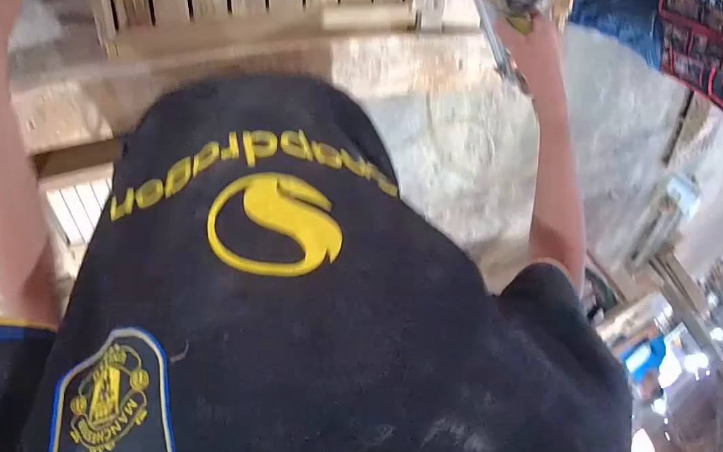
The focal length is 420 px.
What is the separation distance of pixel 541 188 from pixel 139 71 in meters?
0.530

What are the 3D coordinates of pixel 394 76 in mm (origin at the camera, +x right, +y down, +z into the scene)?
(55, -225, 604)

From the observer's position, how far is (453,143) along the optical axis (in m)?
1.854

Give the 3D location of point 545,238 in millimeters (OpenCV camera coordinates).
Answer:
(221, 19, 461)

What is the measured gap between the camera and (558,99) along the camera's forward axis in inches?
17.72

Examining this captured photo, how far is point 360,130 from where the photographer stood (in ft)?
1.415

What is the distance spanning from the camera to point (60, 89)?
0.423 meters

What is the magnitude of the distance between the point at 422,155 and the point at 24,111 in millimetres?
1611

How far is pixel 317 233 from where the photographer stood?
0.225 m

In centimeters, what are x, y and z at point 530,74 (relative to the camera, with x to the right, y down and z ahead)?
(21.5, -17.9, 45.9)

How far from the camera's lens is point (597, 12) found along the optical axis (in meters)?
1.018

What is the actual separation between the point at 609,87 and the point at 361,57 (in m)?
2.137

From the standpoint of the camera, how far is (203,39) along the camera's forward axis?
1.562 ft

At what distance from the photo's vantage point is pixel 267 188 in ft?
0.790

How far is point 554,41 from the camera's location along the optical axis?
43.6cm
